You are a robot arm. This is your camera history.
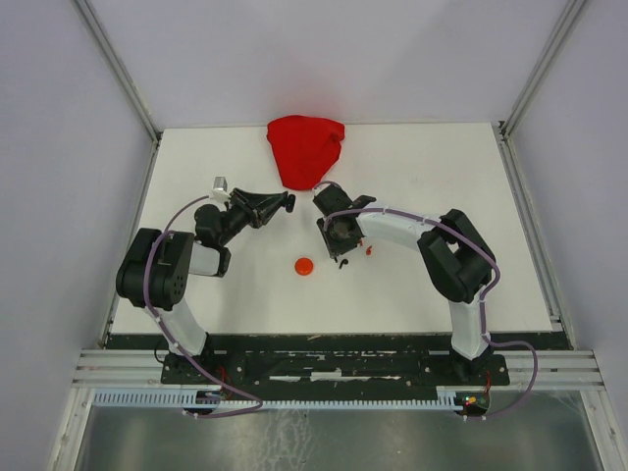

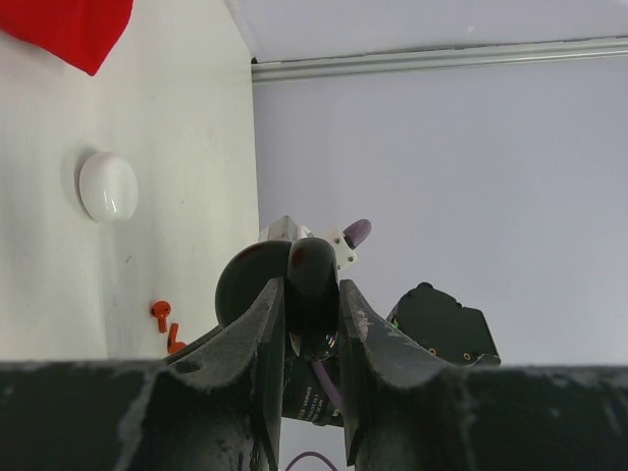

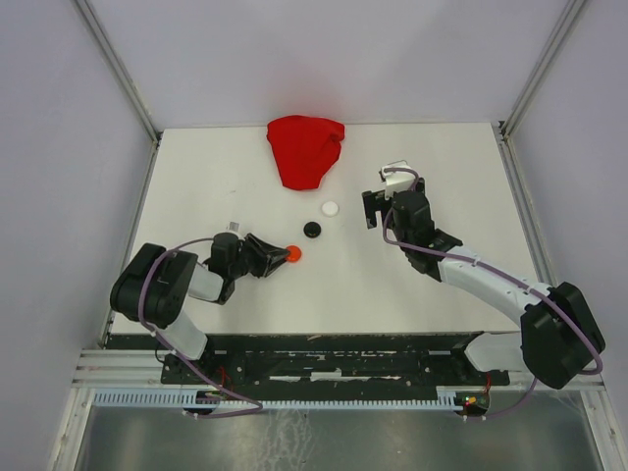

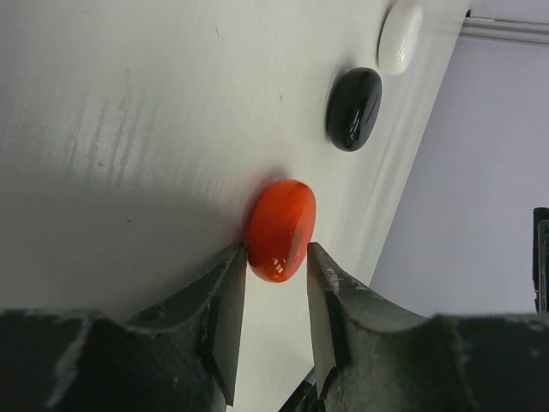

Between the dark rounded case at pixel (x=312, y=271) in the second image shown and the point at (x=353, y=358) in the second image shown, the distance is 0.047 m.
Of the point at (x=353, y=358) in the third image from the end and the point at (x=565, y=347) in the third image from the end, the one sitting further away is the point at (x=565, y=347) in the third image from the end.
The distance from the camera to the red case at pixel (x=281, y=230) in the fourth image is 0.142 m.
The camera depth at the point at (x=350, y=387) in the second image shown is 0.112 m.
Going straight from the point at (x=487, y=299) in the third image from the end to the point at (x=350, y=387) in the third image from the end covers 0.828 m.
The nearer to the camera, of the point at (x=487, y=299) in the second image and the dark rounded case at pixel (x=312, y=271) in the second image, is the dark rounded case at pixel (x=312, y=271) in the second image.
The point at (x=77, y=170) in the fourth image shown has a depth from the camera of 0.072 m.
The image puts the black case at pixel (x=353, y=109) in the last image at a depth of 0.182 m.
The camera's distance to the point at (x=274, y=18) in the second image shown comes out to 0.694 m.
